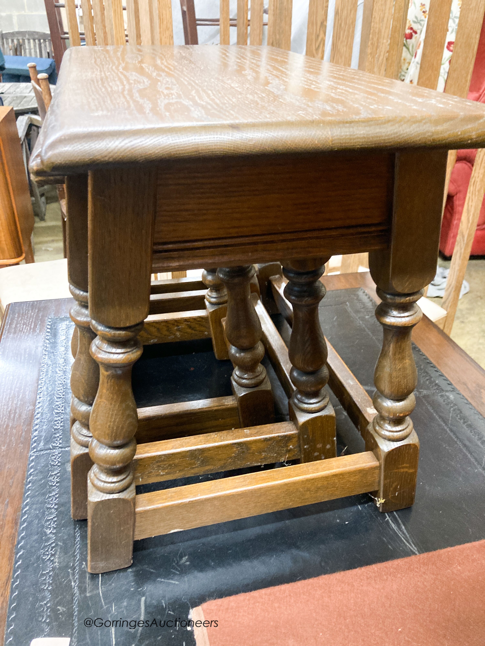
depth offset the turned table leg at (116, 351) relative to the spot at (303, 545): -12 centimetres
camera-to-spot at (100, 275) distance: 71 centimetres
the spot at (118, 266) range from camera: 71 centimetres
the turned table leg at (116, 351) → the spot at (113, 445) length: 11 centimetres
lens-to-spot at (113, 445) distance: 79 centimetres
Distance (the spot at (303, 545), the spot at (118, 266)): 41 centimetres
